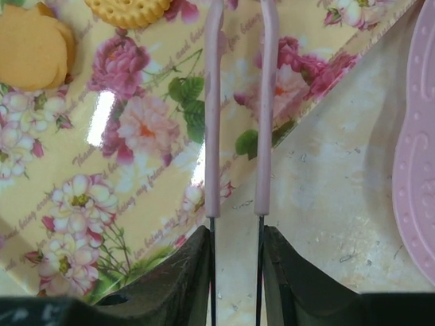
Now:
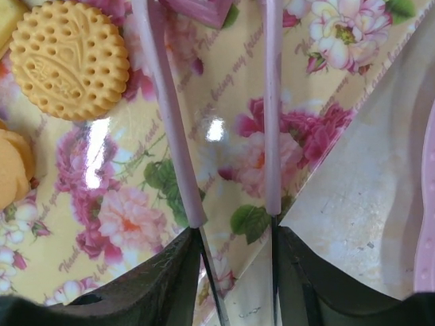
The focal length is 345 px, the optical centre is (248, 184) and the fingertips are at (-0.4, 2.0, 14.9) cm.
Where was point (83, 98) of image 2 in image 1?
[131, 5]
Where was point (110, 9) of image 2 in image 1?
out of view
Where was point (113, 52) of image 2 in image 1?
out of view
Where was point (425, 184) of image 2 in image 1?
[409, 86]
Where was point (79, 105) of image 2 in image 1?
[127, 11]
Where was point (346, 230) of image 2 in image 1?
[337, 133]
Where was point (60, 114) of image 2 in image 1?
[108, 17]
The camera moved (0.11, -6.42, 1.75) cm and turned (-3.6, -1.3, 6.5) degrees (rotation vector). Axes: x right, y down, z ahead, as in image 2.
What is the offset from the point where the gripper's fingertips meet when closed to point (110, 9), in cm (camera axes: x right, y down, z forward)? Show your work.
In image 1: out of view, so can't triangulate
Depth ≈ 14.2 cm
Right of the camera = (x - centre x) * depth / focal length = (110 - 248) * 14.2 / 345 = -5.7 cm
Down from the camera = (y - centre y) * depth / focal length = (9 - 184) * 14.2 / 345 = -7.2 cm
Offset = (right, down, depth) - fingertips = (-5.7, -7.2, 14.2) - (-0.4, 2.0, 14.9) = (-5.3, -9.2, -0.7) cm
Between the fingers? no
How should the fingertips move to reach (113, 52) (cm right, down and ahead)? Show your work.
In image 1: out of view, so can't triangulate
Depth ≈ 13.3 cm
Right of the camera = (x - centre x) * depth / focal length = (113 - 248) * 13.3 / 345 = -5.2 cm
Down from the camera = (y - centre y) * depth / focal length = (52 - 184) * 13.3 / 345 = -5.1 cm
Offset = (right, down, depth) - fingertips = (-5.2, -5.1, 13.3) - (-0.4, 2.0, 14.9) = (-4.8, -7.1, -1.6) cm
Between the fingers? no
